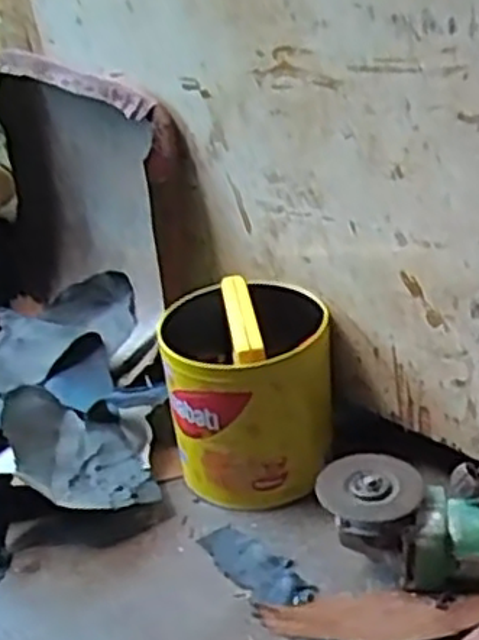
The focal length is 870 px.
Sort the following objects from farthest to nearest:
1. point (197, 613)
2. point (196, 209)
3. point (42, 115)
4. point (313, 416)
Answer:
point (42, 115) → point (196, 209) → point (313, 416) → point (197, 613)

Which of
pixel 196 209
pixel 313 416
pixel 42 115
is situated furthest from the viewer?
pixel 42 115

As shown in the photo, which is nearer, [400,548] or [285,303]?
[400,548]

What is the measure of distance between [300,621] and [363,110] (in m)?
0.38

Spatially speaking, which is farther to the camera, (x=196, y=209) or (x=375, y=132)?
(x=196, y=209)

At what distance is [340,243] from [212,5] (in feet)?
0.71

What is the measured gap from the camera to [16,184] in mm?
1152

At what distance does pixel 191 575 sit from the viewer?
716 millimetres

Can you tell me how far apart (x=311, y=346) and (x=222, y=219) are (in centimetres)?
18.2

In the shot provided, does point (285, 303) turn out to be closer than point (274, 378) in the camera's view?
No

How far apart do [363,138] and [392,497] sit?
270 mm

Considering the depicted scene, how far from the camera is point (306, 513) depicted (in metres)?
0.76

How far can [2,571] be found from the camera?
0.74m

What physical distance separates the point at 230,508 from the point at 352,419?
14.4cm

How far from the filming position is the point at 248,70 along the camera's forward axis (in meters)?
0.72

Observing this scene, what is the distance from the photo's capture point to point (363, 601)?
651 mm

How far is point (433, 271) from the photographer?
66.3cm

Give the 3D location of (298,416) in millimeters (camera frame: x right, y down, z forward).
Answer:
(51, 82, 737)

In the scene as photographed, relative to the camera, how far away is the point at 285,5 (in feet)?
2.15

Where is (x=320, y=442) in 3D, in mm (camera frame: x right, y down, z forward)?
(71, 108, 761)

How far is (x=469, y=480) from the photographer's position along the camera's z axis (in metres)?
0.65

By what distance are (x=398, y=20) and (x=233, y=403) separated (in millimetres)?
316

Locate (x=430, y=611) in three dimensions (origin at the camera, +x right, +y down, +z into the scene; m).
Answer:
(0.143, 0.218, 0.641)
